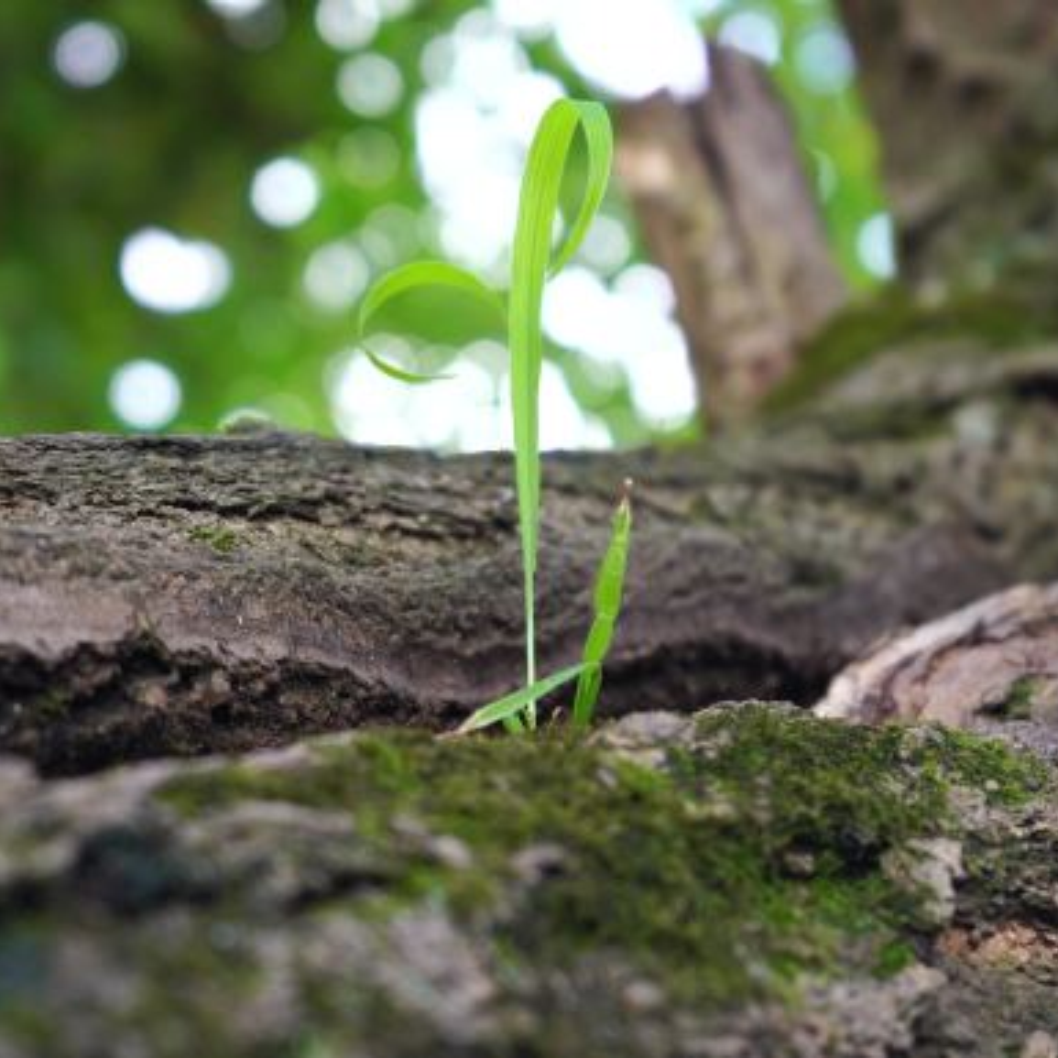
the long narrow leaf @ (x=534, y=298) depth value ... 13.4in
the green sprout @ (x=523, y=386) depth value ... 13.4in
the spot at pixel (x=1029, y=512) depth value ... 19.3in
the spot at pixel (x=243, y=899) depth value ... 10.1in
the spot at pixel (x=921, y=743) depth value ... 12.6in
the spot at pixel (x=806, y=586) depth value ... 17.6in
